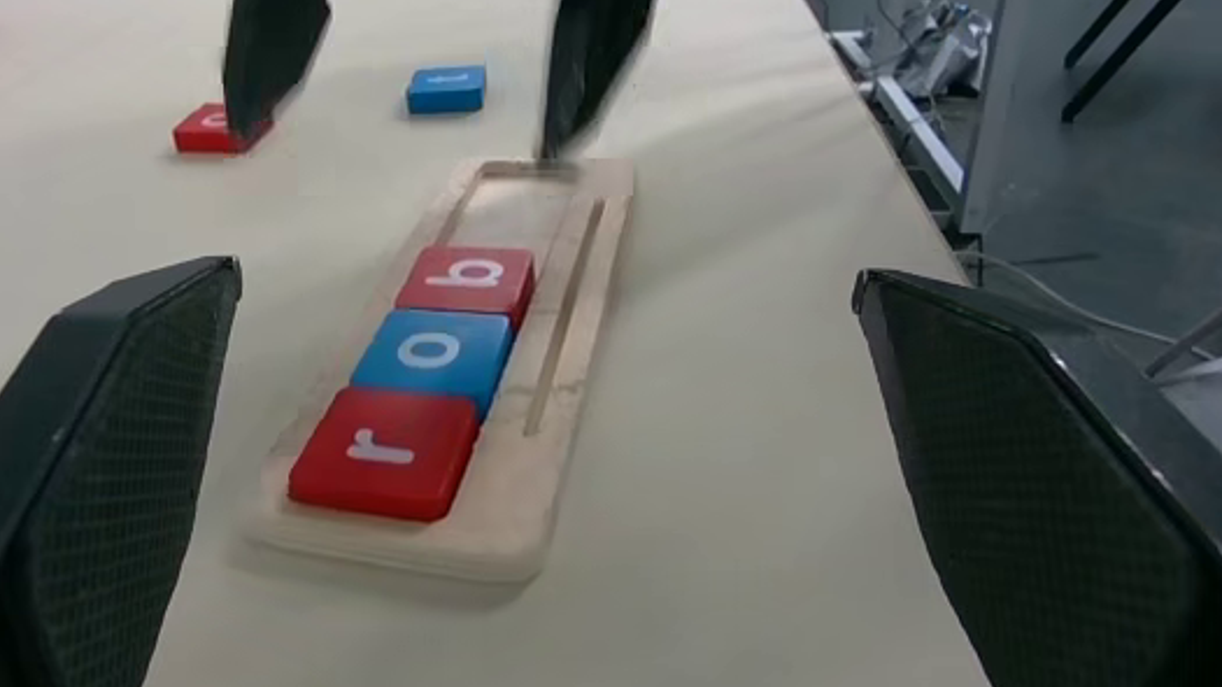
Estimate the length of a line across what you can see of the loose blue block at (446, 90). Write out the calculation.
Real span ≈ 3.1 cm
Endpoints: (405, 93), (484, 88)
Span in pixels = sqrt((484 - 405)^2 + (93 - 88)^2) = 79 px
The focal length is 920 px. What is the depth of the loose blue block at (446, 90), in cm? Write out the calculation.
Distance = focal length * real span / span in pixels = 920 * 3.1 / 79 = 36.1 cm
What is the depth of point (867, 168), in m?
0.286
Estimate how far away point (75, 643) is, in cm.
6.3
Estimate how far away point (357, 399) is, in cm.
18.7
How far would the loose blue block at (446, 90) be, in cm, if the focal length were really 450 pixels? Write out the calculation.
Distance = focal length * real span / span in pixels = 450 * 3.1 / 79 = 17.7 cm
